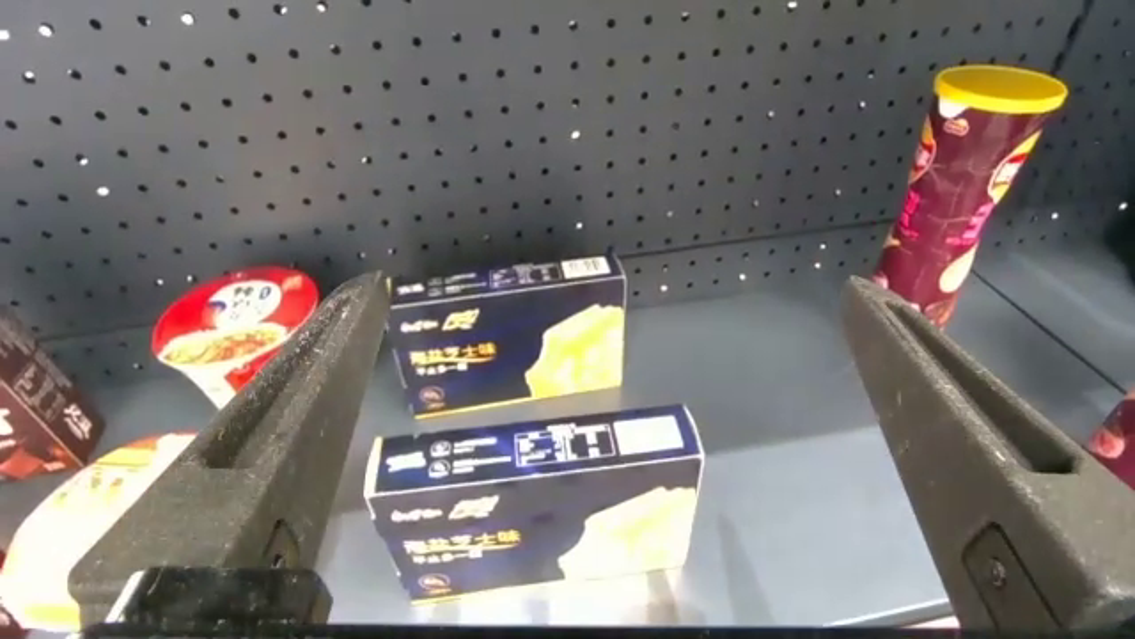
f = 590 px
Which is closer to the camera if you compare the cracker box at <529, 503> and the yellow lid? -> The cracker box
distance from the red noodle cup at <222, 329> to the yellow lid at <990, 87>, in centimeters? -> 49.1 centimetres
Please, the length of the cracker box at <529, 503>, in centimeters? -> 15.6 centimetres
